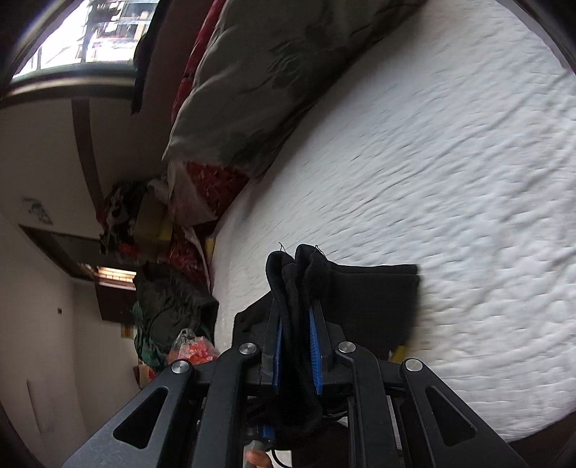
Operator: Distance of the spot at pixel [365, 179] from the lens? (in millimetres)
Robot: 239
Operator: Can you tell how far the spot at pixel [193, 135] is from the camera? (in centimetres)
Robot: 41.4
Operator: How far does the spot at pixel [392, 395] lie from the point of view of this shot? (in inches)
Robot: 2.4
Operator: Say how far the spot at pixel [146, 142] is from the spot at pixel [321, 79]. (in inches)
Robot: 33.2
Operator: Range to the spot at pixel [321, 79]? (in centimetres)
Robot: 32.8
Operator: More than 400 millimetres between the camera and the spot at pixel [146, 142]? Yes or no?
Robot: Yes
